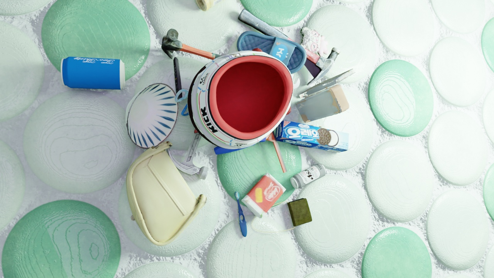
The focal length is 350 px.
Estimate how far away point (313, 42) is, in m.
1.119
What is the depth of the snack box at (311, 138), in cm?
108.4
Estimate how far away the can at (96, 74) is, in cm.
91.5
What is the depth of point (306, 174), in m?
1.051
